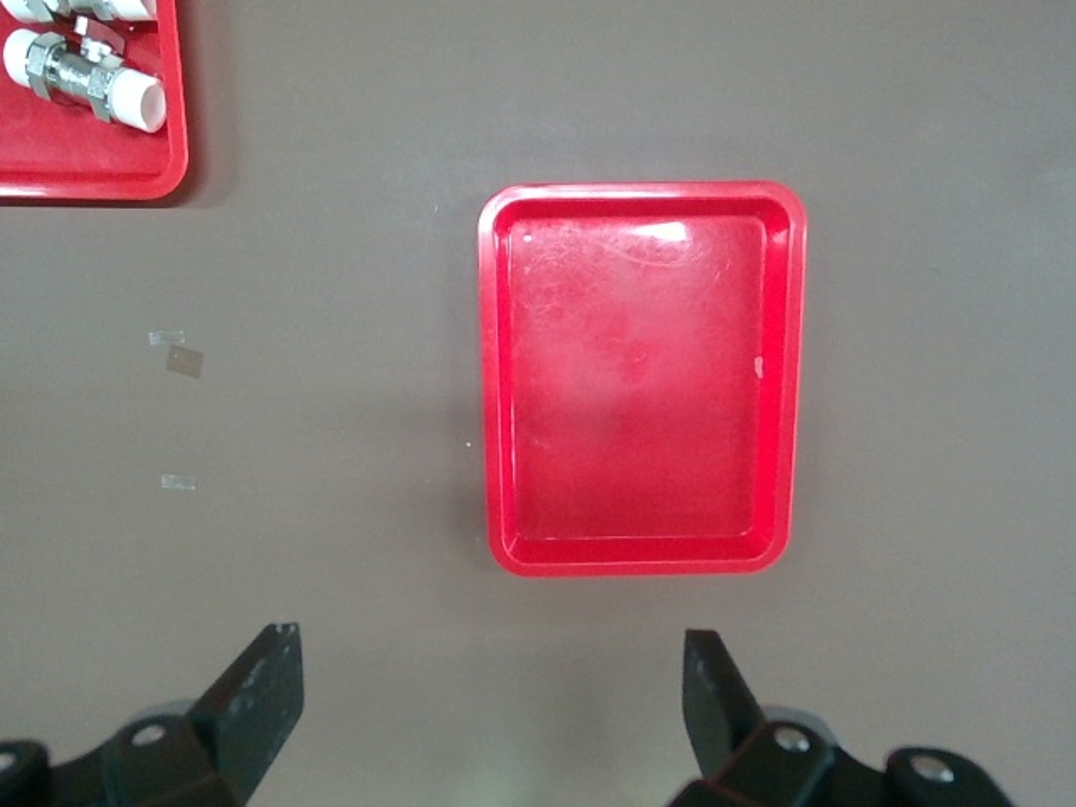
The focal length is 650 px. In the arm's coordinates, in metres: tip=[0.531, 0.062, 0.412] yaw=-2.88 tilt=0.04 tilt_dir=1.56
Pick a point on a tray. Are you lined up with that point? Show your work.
Tray: at (641, 303)
Going straight down, the gripper lands at: (530, 401)
Offset right in the image ≈ 0.096 m
Offset up in the image ≈ 0.084 m
Image right, in the arm's axes = (cos(yaw), sin(yaw)) = (cos(-2.88), sin(-2.88)) = (-0.966, -0.259)
Image up, in the arm's axes = (-sin(yaw), cos(yaw)) = (0.259, -0.966)
Move = offset right × image right + offset up × image up = 0.096 × (-0.966, -0.259) + 0.084 × (0.259, -0.966) = (-0.071, -0.106) m
Target = tip + move = (0.531, 0.062) + (-0.071, -0.106) = (0.460, -0.044) m
Distance to move = √((-0.071)² + (-0.106)²) = 0.128 m
Lined up (within 0.02 m)? 0.128 ≥ 0.02, so no
